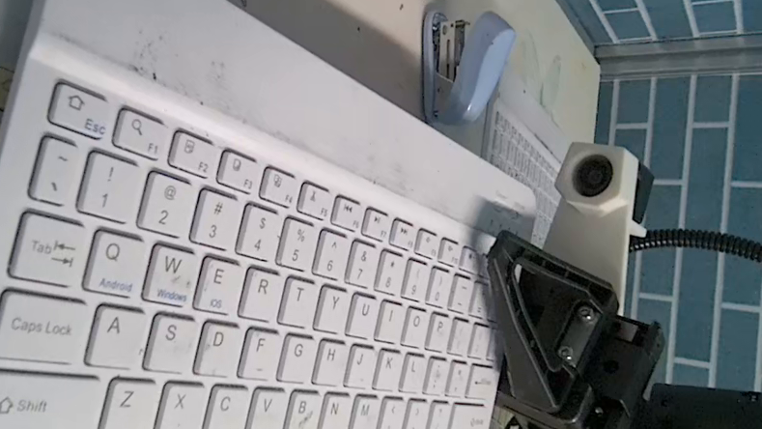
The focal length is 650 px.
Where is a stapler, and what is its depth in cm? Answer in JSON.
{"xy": [481, 71], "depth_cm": 35.0}
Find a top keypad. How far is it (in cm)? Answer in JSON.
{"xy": [214, 302], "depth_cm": 18.4}
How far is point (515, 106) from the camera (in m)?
0.489
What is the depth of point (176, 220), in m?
0.172
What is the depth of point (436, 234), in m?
0.260
